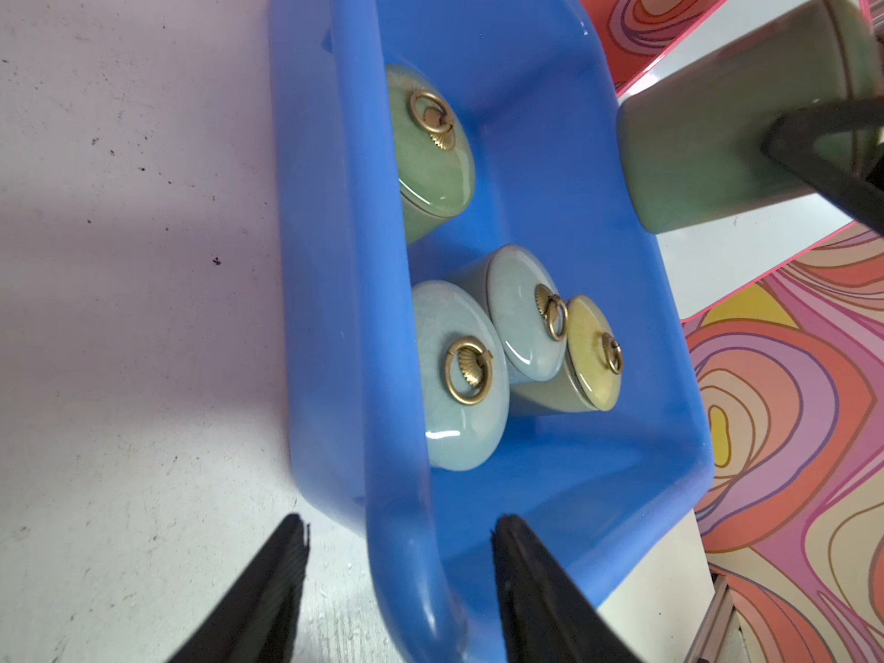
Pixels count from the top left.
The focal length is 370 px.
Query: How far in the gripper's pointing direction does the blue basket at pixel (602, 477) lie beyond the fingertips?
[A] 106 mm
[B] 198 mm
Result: A
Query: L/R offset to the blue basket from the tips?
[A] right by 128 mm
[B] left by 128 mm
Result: A
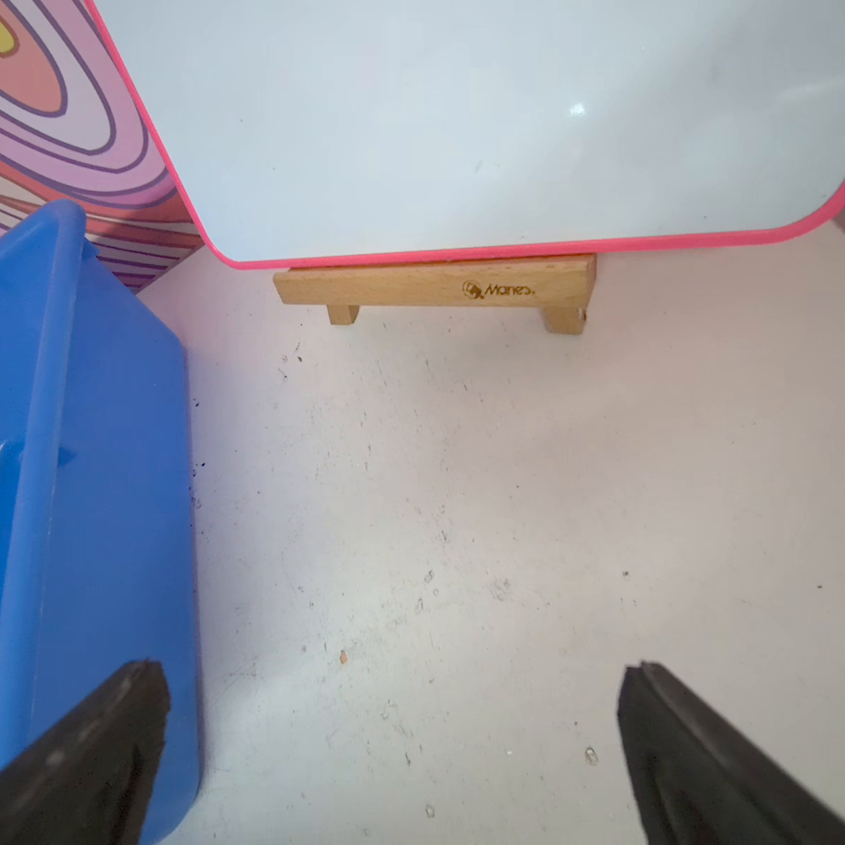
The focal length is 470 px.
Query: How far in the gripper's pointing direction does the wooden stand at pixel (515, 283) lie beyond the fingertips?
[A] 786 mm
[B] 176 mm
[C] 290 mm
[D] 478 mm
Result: B
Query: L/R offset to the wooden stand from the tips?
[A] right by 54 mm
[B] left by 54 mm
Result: A
